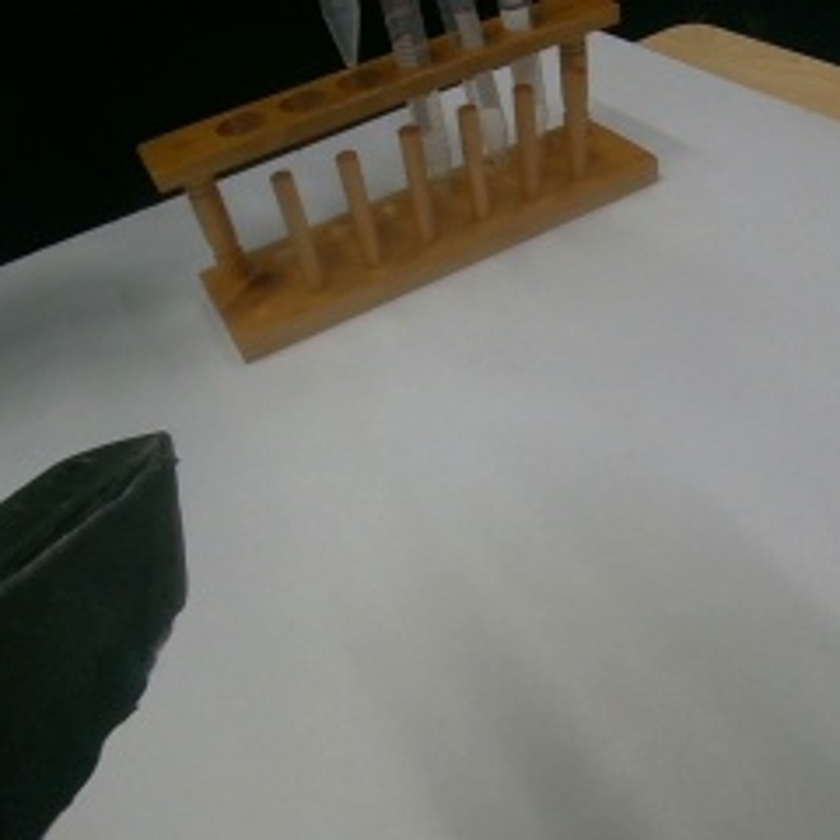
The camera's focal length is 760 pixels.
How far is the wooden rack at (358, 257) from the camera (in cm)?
38.5
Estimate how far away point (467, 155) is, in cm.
36.2
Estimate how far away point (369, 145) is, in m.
0.492
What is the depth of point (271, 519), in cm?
28.8
